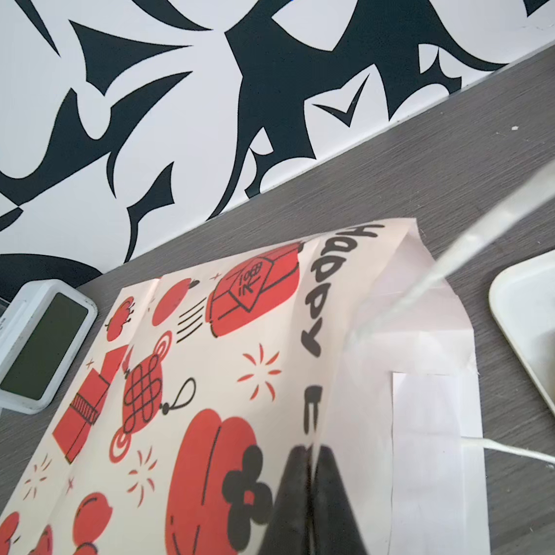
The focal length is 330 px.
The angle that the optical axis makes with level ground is 48 degrees.
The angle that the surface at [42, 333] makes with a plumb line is 2 degrees.
